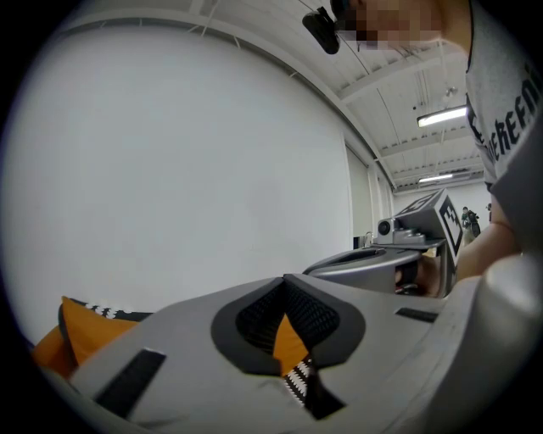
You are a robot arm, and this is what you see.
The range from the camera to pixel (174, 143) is 467 millimeters.
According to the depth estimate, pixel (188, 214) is 503 millimeters from the camera.
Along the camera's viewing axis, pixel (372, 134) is 1706 millimeters out.
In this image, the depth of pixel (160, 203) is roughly 439 millimeters.
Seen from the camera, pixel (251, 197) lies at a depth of 671 millimeters.
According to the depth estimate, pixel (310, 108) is 1041 millimeters from the camera.
